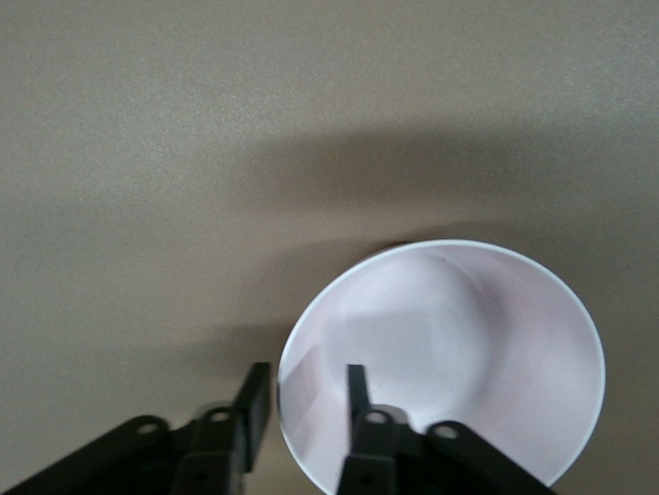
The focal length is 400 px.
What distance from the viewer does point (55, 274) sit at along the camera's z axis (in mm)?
182

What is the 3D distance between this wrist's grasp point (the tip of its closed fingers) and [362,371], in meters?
0.029

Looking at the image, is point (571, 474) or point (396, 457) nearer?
point (396, 457)

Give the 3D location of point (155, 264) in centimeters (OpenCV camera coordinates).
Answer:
(-8.0, 0.6, 18.1)

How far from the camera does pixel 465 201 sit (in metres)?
0.173

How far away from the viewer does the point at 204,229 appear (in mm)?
177

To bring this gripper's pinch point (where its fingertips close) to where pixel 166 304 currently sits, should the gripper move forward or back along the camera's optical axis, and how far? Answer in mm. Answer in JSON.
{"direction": "forward", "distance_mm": 21}

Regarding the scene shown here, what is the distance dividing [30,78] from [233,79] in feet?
0.273

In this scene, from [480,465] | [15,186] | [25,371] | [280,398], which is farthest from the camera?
[25,371]

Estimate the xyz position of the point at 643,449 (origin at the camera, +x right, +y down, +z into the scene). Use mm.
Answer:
(158, 100, 203)

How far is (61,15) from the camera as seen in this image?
157mm

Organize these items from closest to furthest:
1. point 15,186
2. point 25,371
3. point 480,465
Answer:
point 480,465 → point 15,186 → point 25,371

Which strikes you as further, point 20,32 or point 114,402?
point 114,402

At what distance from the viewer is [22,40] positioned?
15.9 cm

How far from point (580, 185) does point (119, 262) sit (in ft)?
0.679

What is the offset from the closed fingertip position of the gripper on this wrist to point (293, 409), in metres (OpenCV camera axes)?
(-0.005, 0.000, -0.007)

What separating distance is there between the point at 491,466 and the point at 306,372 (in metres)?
0.091

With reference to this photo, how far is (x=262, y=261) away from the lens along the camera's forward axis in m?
0.180

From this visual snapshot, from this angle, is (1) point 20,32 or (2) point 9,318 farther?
(2) point 9,318

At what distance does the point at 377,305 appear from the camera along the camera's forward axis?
18.5 centimetres

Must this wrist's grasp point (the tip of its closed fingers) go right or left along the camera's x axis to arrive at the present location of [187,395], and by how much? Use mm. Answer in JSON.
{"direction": "left", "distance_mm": 61}

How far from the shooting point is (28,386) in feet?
0.643

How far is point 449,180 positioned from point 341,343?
0.089 metres

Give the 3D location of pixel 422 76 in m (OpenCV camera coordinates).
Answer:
(0.037, -0.071, 0.162)

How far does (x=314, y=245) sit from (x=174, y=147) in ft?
0.239

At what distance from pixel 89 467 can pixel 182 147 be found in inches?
4.75

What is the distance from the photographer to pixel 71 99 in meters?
0.164
